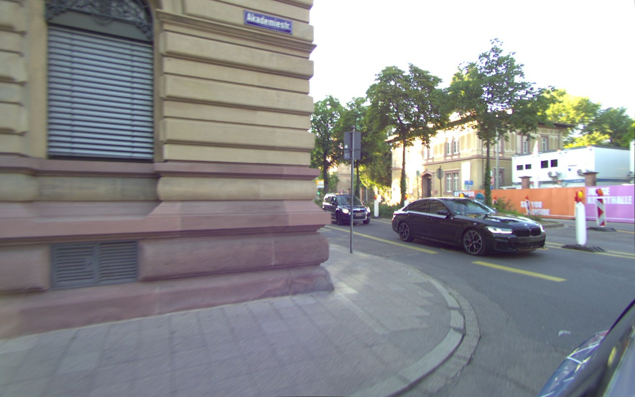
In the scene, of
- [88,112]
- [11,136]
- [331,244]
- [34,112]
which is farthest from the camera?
[331,244]

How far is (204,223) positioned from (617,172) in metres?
37.3

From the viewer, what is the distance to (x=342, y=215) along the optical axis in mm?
17195

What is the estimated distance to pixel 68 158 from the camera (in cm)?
400

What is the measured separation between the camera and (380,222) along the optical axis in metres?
18.1

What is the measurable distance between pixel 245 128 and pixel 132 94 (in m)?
1.58

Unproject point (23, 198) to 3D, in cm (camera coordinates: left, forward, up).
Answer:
(327, 371, -5)

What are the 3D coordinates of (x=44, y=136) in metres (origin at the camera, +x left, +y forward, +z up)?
(3.28, 4.01, 0.68)

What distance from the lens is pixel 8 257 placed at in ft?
11.1

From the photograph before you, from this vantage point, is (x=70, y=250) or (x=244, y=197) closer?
(x=70, y=250)

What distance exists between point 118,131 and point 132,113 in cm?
30

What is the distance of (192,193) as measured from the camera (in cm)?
429

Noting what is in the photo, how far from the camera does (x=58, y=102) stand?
4118 millimetres

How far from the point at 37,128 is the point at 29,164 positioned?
57 centimetres

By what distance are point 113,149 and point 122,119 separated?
0.40 metres

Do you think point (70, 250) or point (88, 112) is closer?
point (70, 250)

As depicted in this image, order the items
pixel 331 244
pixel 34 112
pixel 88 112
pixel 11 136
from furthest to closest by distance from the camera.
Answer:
pixel 331 244 → pixel 88 112 → pixel 34 112 → pixel 11 136

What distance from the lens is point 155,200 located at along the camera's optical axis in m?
4.44

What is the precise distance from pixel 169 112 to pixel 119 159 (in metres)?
0.86

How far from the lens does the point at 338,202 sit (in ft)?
59.8

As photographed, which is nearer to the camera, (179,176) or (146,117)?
(179,176)

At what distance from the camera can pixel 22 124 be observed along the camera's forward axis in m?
3.62

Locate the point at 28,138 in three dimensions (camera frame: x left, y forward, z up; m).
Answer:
(3.34, 3.85, 0.63)
